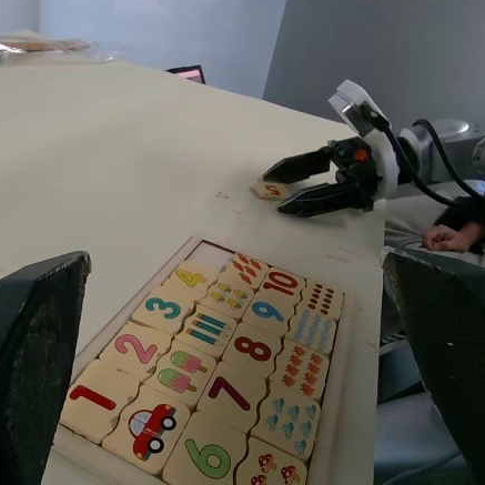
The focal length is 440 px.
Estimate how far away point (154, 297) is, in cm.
27.2
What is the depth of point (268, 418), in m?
0.21
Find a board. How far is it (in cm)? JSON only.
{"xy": [188, 380], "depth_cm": 22.1}
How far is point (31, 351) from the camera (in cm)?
6.8
